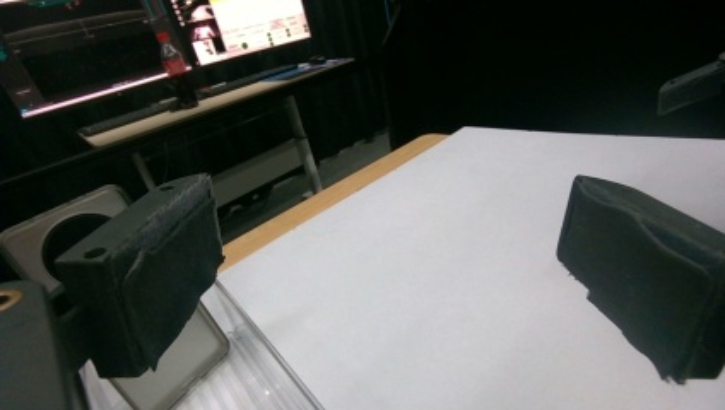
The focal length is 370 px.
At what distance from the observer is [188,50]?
5.074 ft

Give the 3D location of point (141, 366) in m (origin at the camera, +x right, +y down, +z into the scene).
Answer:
(-0.039, 0.029, 0.066)

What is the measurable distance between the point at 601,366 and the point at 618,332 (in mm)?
34

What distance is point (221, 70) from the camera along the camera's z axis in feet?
6.341

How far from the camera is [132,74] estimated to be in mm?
1435

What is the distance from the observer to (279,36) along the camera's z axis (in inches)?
70.00

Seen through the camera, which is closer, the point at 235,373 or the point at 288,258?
the point at 235,373

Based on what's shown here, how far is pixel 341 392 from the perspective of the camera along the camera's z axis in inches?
10.45

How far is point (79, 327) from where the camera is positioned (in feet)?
0.198

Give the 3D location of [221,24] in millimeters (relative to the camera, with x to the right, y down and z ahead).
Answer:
(-610, -786, 1601)

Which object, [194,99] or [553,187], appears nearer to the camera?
[553,187]

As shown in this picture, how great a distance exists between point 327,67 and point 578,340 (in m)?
1.357

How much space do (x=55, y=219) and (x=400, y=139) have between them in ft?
4.933

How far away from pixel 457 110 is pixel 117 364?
1659mm

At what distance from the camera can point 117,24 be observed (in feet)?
4.499

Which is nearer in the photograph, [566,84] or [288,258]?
[288,258]

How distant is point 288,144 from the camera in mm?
1963
